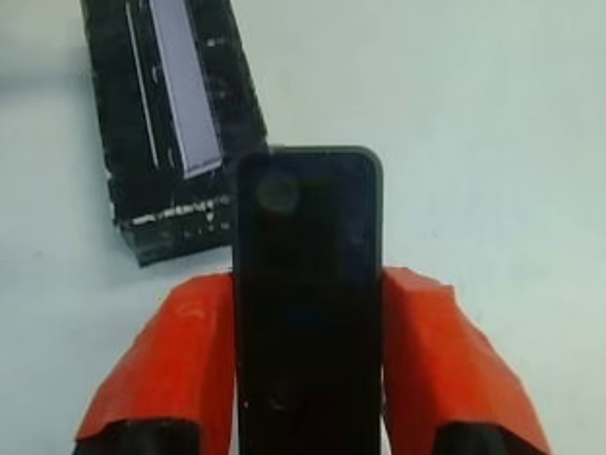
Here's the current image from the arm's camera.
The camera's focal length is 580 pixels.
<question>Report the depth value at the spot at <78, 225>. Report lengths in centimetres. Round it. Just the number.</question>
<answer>22</answer>
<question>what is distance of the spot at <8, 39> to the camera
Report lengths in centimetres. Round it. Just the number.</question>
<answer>27</answer>
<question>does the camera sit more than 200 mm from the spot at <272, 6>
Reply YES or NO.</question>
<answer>YES</answer>
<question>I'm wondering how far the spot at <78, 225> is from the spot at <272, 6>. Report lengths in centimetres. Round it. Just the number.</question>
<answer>13</answer>
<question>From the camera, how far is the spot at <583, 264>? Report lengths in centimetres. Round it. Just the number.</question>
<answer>19</answer>
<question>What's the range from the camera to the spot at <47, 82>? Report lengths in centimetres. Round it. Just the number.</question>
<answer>26</answer>
